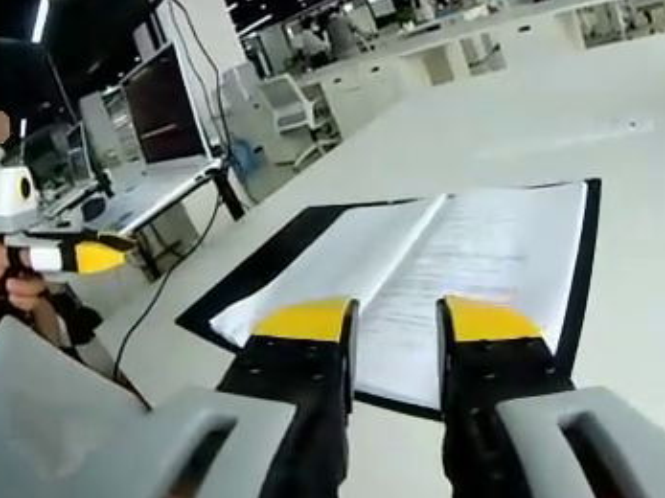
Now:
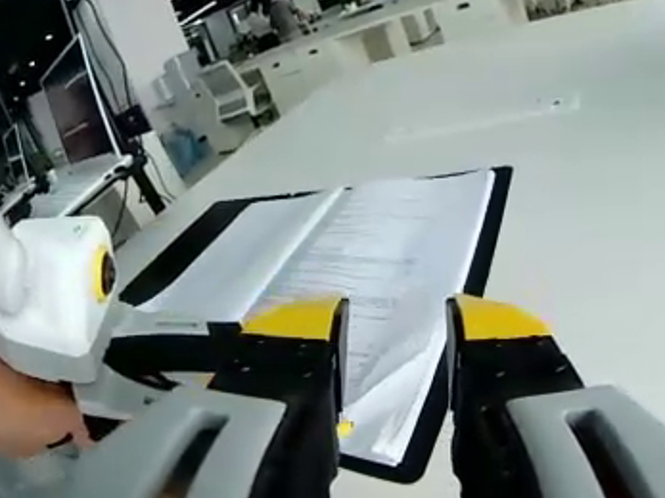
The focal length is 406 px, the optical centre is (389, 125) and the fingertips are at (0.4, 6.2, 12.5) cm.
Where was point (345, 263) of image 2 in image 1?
[464, 259]
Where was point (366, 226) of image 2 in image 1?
[478, 228]
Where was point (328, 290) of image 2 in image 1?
[449, 282]
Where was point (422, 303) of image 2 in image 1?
[541, 291]
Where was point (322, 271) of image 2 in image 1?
[442, 266]
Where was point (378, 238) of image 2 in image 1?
[491, 238]
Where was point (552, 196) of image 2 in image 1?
[639, 210]
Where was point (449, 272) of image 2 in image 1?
[558, 270]
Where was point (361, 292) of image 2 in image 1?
[483, 283]
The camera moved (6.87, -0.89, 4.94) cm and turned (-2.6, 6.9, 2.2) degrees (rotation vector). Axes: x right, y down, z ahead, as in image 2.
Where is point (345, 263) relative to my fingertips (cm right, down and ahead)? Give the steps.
In image 1: (464, 259)
Lens distortion: too large to triangulate
Estimated depth ≈ 33.8 cm
Right of the camera ≈ -3.8 cm
Down from the camera ≈ 12.0 cm
Offset = (right, down, depth) - fingertips = (-3.8, 12.0, 33.8) - (0.4, 6.2, 12.5) = (-4.2, 5.8, 21.3) cm
Would closing now pinch that exact spot? no
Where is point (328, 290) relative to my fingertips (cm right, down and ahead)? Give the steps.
In image 1: (449, 282)
Lens distortion: too large to triangulate
Estimated depth ≈ 31.0 cm
Right of the camera ≈ -5.0 cm
Down from the camera ≈ 13.5 cm
Offset = (right, down, depth) - fingertips = (-5.0, 13.5, 31.0) - (0.4, 6.2, 12.5) = (-5.4, 7.3, 18.5) cm
Would closing now pinch that exact spot? no
